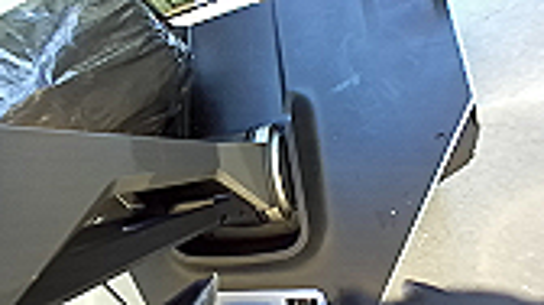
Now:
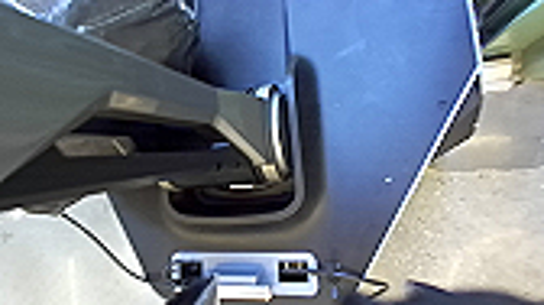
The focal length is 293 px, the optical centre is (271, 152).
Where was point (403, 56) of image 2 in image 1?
[397, 90]
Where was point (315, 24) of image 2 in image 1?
[310, 61]
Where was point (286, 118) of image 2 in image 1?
[286, 156]
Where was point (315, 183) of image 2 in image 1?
[319, 219]
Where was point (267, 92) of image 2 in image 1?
[266, 133]
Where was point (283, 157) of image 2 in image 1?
[285, 197]
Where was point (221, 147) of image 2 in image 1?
[225, 197]
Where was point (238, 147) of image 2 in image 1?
[240, 196]
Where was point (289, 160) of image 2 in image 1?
[292, 198]
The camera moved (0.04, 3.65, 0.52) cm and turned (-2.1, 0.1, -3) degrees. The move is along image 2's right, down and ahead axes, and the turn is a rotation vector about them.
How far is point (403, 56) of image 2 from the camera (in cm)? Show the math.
Match in image 1: (397, 90)
Lens distortion: small
Without the rotation = (397, 90) rotated by (2.1, -0.1, 3) degrees = (401, 85)
Parallax in y = 85 - 56 = 29 px
Pixels from centre = 85 - 152 = -67 px
Depth = (focal length * move down - pixels from centre * move ahead) / parallax = (293 * 3.65 - (-67) * 0.52) / 29 = (1069.45 - (-34.84)) / 29 = 1104.29 / 29 = 38.1 cm
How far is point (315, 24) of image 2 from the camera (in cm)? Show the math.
Match in image 1: (310, 61)
Lens distortion: small
Without the rotation = (310, 61) rotated by (2.1, -0.1, 3) degrees = (315, 51)
Parallax in y = 51 - 24 = 27 px
Pixels from centre = 51 - 152 = -101 px
Depth = (focal length * move down - pixels from centre * move ahead) / parallax = (293 * 3.65 - (-101) * 0.52) / 27 = (1069.45 - (-52.52)) / 27 = 1121.97 / 27 = 41.6 cm
